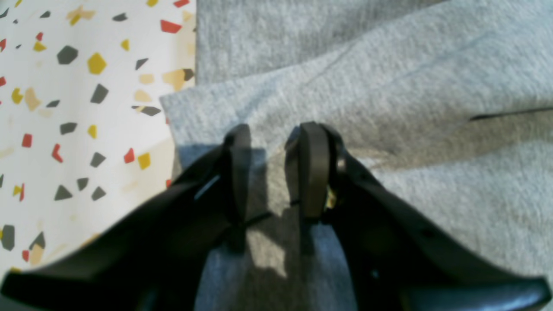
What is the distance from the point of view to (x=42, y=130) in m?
0.105

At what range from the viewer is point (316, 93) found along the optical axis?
0.385ft

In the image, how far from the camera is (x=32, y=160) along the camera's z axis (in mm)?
103

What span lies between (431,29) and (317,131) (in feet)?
0.295

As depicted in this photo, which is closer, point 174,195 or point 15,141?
point 174,195

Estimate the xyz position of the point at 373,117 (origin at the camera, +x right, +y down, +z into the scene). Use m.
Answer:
(0.043, -0.019, 0.110)

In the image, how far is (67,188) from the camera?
0.333 feet

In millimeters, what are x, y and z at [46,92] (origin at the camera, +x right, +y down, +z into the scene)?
(-110, -31, 108)

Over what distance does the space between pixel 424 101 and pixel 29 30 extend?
19.7cm

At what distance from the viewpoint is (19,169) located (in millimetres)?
102

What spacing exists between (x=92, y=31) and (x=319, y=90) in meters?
0.116

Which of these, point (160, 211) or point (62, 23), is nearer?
point (160, 211)

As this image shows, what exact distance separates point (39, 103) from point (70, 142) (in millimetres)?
25

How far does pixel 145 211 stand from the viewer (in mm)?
65

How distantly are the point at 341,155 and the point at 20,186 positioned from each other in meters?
0.139

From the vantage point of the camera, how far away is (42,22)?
0.114 meters

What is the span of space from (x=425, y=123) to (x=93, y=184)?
15.4cm

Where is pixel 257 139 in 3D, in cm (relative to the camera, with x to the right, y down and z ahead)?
(-1.2, -0.9, 11.4)

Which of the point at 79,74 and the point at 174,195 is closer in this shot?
the point at 174,195

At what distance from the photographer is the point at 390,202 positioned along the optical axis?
0.226 feet

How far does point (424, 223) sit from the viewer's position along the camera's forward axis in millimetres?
62
